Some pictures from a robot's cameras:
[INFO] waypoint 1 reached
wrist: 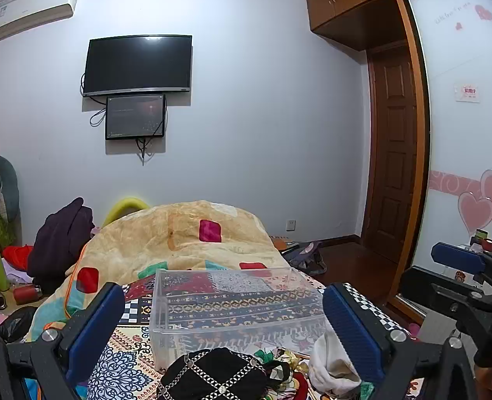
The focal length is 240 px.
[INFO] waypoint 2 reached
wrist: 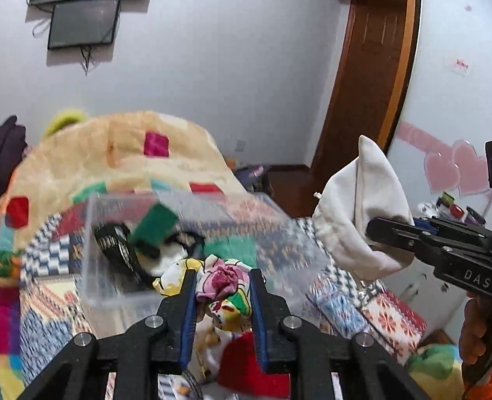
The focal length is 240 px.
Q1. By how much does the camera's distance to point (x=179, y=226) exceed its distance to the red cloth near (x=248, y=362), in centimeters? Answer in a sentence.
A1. Depth difference is 17.9 cm.

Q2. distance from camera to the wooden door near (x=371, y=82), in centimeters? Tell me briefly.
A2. Maybe 168.4 cm.

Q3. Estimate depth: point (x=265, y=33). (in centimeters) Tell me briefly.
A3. Approximately 149.9 cm.

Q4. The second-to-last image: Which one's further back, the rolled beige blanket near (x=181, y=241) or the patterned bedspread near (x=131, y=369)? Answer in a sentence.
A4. That's the rolled beige blanket.

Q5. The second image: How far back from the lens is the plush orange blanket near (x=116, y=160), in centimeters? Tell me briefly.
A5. Around 61.2 cm.

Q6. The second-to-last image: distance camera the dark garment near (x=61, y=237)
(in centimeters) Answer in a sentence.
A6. The camera is 68.1 cm from the dark garment near (x=61, y=237).

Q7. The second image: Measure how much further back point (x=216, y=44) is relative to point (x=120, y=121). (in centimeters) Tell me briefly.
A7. Just about 71.5 cm.

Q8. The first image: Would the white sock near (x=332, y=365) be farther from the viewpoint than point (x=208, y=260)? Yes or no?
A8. No

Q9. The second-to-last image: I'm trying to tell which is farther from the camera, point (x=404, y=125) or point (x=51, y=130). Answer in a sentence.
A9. Point (x=404, y=125) is the farther one.

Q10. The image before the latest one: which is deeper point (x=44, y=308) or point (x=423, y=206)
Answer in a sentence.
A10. I'd go with point (x=423, y=206).

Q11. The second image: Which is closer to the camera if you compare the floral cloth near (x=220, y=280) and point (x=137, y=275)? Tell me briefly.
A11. Closer: the floral cloth near (x=220, y=280)

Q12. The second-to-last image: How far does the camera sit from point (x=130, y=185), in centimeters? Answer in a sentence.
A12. It's about 150.1 cm away.

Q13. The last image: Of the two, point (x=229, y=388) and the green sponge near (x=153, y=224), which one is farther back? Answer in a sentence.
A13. The green sponge near (x=153, y=224) is farther.

